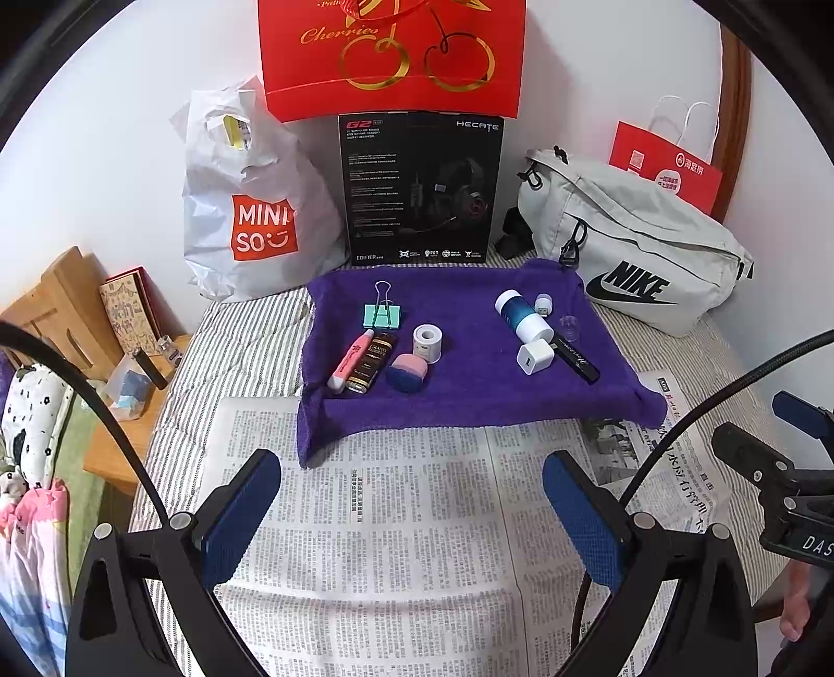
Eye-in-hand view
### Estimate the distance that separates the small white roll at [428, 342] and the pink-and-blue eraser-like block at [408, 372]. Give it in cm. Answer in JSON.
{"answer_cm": 3.7}

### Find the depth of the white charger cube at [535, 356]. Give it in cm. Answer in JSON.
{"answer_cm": 30.8}

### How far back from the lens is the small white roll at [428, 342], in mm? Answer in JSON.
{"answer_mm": 314}

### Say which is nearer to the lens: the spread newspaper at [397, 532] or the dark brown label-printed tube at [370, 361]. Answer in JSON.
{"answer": "spread newspaper"}

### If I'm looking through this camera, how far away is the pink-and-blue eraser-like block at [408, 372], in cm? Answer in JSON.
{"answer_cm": 30.3}

